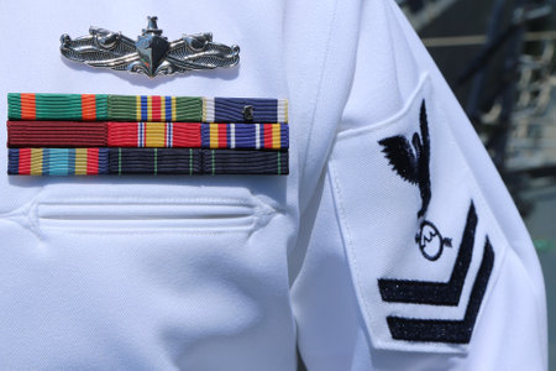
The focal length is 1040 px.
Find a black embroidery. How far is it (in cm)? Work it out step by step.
Location: (433, 251)
Edge pixels: (423, 100), (445, 340)
Size in pixels = sqrt((445 - 423)**2 + (340 - 100)**2) = 241 px
Real size ~ 9.5 cm
Depth = focal length * real size / size in pixels = 1040 * 9.5 / 241 = 41.0 cm
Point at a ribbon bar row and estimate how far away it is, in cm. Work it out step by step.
Location: (146, 134)
Edge pixels: (8, 134), (287, 136)
Size in pixels = sqrt((287 - 8)**2 + (136 - 134)**2) = 279 px
Real size ~ 10.2 cm
Depth = focal length * real size / size in pixels = 1040 * 10.2 / 279 = 38.0 cm
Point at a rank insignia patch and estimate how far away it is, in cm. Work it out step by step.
Location: (415, 230)
Edge pixels: (393, 116), (438, 351)
Size in pixels = sqrt((438 - 393)**2 + (351 - 116)**2) = 239 px
Real size ~ 9.3 cm
Depth = focal length * real size / size in pixels = 1040 * 9.3 / 239 = 40.5 cm
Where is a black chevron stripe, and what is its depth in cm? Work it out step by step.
Location: (447, 325)
Edge pixels: (397, 339), (493, 265)
Size in pixels = sqrt((493 - 397)**2 + (339 - 265)**2) = 121 px
Real size ~ 4.8 cm
Depth = focal length * real size / size in pixels = 1040 * 4.8 / 121 = 41.3 cm
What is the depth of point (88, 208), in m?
0.366
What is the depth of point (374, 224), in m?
0.397
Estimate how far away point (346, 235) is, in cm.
39.3
